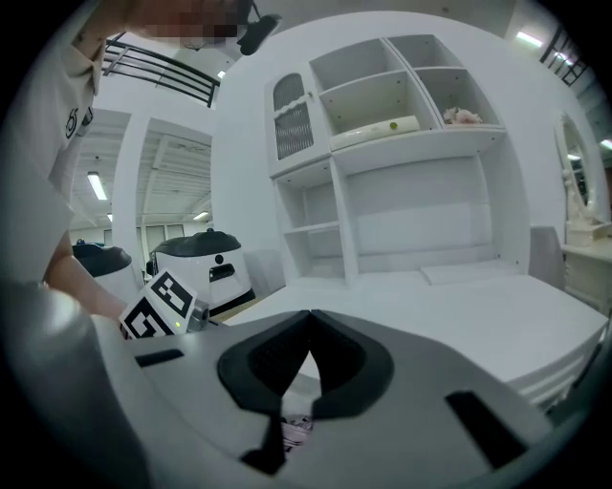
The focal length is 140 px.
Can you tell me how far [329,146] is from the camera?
465 millimetres

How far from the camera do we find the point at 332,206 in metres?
0.740

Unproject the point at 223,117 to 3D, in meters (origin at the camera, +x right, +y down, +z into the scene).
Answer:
(-0.998, -1.436, 1.213)

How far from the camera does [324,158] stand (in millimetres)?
488

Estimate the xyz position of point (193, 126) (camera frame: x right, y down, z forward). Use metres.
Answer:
(-1.323, -1.319, 1.112)

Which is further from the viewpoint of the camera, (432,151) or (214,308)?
(214,308)

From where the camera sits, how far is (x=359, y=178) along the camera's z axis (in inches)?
26.36

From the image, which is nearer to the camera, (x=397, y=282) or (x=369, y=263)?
(x=397, y=282)

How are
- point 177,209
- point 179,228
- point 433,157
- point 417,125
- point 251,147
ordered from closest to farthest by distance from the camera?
point 417,125
point 433,157
point 251,147
point 177,209
point 179,228

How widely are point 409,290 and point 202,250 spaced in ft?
3.047

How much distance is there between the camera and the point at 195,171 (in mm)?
2254

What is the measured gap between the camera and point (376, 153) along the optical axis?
0.465m

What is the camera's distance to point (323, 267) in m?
0.797

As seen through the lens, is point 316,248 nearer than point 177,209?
Yes

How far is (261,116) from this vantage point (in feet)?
2.988

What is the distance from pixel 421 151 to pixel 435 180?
0.554 feet

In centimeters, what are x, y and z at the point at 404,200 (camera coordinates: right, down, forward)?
(43.8, -19.3, 58.3)

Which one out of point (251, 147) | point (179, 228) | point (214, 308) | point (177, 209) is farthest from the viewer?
point (179, 228)

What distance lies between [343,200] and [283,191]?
28.7 centimetres

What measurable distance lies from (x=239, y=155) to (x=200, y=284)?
1074 mm

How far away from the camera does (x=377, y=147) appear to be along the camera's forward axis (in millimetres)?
425

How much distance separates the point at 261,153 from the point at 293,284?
3.080 feet

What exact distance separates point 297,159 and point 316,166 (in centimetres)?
8.0
